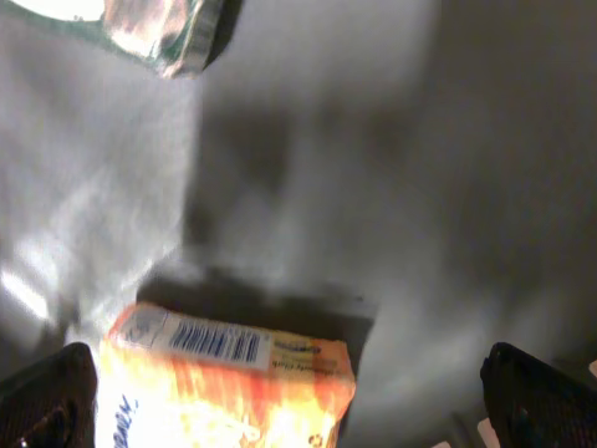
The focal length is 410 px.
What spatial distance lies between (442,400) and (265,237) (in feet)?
0.276

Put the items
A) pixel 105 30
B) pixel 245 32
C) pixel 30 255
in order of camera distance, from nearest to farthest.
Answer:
1. pixel 105 30
2. pixel 245 32
3. pixel 30 255

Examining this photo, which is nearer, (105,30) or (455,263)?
(105,30)

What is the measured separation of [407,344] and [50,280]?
120 mm

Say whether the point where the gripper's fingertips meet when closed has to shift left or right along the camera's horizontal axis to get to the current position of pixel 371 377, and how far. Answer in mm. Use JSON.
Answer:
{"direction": "right", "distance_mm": 29}

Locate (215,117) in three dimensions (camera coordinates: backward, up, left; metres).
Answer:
(-0.113, 0.030, 0.023)

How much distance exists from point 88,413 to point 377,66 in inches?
4.42

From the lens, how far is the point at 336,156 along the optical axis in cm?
11.6

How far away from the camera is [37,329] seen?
135 millimetres

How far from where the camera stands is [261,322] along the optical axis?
0.133 m

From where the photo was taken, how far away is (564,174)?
116 millimetres

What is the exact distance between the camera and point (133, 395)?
11.0cm

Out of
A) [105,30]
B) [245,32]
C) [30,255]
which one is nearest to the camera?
[105,30]

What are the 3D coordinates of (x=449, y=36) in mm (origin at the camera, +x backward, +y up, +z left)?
(-106, 49, -39)

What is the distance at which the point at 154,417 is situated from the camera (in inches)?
4.34

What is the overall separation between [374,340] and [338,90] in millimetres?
80

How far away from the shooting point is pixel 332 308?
131mm

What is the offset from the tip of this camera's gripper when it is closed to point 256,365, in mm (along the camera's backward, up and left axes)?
(-18, -6, 8)

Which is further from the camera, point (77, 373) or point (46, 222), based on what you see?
point (46, 222)

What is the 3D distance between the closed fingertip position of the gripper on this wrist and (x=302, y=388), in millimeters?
20

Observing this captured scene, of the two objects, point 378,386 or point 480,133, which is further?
point 378,386

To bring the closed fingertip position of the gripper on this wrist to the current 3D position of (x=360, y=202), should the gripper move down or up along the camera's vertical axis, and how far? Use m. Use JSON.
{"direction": "up", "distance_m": 0.040}

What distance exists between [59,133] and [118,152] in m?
0.018

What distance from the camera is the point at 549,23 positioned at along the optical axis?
0.104 meters

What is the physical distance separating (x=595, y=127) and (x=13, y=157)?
0.548ft

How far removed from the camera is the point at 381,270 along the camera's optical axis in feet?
0.415

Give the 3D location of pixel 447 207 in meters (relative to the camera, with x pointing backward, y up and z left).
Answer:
(-0.120, 0.005, -0.043)
